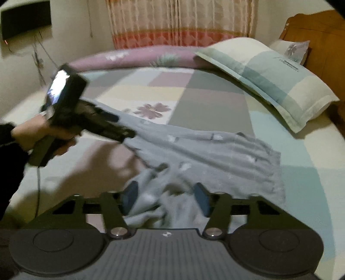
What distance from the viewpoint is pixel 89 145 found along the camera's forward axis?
1.259ft

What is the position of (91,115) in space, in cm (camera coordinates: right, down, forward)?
(-12.4, -5.1, 23.0)

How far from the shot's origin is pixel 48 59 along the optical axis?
1395mm

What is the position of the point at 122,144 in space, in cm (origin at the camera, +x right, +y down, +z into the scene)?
(-11.6, -0.6, 37.9)

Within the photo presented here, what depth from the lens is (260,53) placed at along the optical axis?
0.519m

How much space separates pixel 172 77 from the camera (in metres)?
0.737

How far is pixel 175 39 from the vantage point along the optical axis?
206.0cm

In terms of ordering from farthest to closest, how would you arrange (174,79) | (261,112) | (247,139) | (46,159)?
(174,79), (261,112), (247,139), (46,159)

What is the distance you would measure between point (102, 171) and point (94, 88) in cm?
55.9

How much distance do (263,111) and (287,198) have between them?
343 mm

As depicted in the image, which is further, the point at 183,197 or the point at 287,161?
the point at 287,161

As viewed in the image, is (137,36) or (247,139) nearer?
(247,139)

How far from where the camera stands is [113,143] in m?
0.386

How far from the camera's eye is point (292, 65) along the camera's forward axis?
42.2 centimetres

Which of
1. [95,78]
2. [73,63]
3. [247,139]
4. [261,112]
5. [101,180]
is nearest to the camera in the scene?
[101,180]

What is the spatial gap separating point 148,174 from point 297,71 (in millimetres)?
614

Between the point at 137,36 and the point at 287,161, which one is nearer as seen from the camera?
the point at 287,161

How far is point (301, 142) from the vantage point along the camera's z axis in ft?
1.176

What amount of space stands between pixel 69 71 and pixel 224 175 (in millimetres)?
323

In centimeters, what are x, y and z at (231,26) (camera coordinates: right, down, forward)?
(90.3, -176.6, 172.2)

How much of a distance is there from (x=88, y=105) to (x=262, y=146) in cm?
41.3

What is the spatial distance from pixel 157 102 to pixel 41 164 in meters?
0.417

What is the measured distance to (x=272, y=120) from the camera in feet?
1.437
